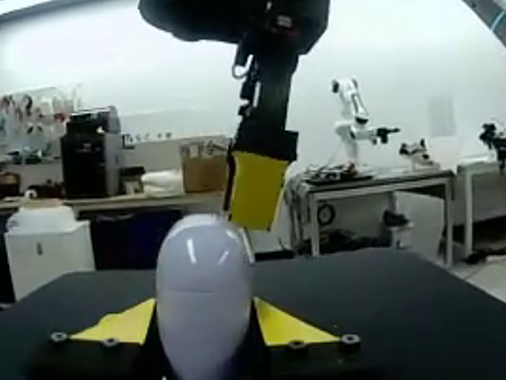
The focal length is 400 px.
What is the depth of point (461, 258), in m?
2.533
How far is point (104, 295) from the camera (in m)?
0.607
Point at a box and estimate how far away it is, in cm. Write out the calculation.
Position in the image: (202, 159)
Opposite edges: (202, 143), (207, 192)
Size in the image = sqrt((207 - 202)**2 + (192 - 143)**2) = 49 px
Actual size ~ 31.4 cm
Distance from the camera = focal length * actual size / size in the image = 400 * 31.4 / 49 = 256.3 cm
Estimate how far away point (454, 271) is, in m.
2.339
